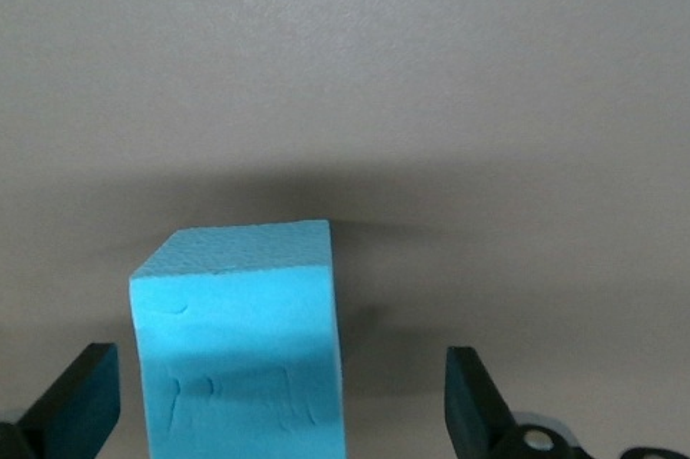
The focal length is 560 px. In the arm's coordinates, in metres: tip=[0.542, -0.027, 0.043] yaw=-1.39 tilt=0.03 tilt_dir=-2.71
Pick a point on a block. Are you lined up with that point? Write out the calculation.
Block: pixel (231, 300)
Where the gripper would land: (284, 358)
Offset right in the image ≈ -0.013 m
Offset up in the image ≈ 0.021 m
Image right, in the arm's axes = (cos(yaw), sin(yaw)) = (cos(-1.39), sin(-1.39)) = (0.180, -0.984)
Image up, in the arm's axes = (-sin(yaw), cos(yaw)) = (0.984, 0.180)
Move = offset right × image right + offset up × image up = -0.013 × (0.180, -0.984) + 0.021 × (0.984, 0.180) = (0.018, 0.017) m
Target = tip + move = (0.542, -0.027) + (0.018, 0.017) = (0.560, -0.010) m
Length of the move = √(0.018² + 0.017²) = 0.025 m
Lined up (within 0.02 m)? 0.025 ≥ 0.02, so no
